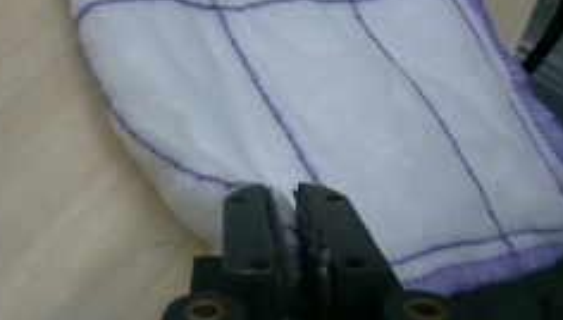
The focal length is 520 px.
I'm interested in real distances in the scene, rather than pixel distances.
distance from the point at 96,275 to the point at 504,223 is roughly 9.6 cm
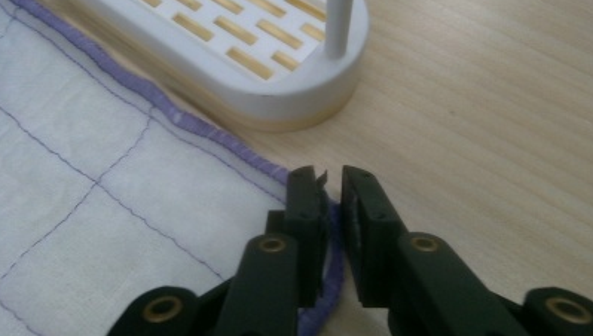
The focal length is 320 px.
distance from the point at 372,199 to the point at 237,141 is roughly 6.6 cm
